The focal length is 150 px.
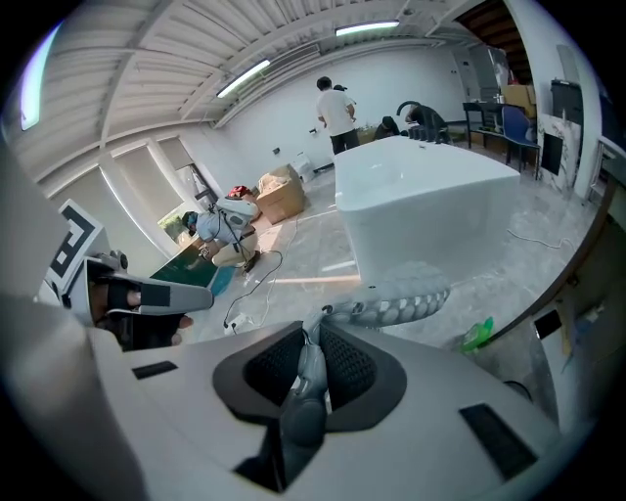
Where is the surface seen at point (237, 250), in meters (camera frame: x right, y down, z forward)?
(-0.728, 0.007, 1.376)

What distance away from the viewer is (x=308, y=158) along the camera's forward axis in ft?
11.986

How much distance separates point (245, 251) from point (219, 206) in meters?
0.514

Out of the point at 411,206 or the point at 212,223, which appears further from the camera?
the point at 212,223

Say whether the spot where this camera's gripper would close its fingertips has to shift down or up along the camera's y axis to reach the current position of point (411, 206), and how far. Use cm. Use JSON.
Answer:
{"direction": "up", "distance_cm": 18.4}

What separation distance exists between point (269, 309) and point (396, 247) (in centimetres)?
94.8

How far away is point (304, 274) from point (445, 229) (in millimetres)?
953

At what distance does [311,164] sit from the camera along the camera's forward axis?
3567mm

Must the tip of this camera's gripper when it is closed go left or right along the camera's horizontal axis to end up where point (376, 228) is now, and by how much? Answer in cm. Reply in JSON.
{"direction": "right", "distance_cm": 22.5}

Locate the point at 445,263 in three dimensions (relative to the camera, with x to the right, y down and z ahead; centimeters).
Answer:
(59.3, 5.9, 51.0)

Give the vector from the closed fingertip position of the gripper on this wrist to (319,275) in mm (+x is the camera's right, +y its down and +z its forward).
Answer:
(74, 136, 981)

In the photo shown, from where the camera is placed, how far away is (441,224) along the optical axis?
398 mm

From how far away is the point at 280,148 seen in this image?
3.543 m

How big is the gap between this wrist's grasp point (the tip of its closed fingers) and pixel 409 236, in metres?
0.505

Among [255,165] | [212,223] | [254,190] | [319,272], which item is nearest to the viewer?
[319,272]

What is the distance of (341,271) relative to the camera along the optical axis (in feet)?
3.352

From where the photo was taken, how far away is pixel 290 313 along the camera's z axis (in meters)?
0.938

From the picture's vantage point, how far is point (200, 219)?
1.207 m

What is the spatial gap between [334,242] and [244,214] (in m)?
0.884

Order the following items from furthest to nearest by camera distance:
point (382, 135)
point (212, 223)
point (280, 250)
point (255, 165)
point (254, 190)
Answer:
point (255, 165) → point (254, 190) → point (382, 135) → point (280, 250) → point (212, 223)

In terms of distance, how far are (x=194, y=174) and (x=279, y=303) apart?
3.581m

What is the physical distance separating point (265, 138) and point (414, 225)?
4.488m

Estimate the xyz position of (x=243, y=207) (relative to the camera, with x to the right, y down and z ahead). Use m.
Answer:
(-0.641, -0.404, 1.302)

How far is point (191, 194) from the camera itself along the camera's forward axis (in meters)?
2.311

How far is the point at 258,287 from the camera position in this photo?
129.0 cm

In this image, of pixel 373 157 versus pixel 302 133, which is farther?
pixel 302 133

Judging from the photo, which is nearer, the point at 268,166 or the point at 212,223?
the point at 212,223
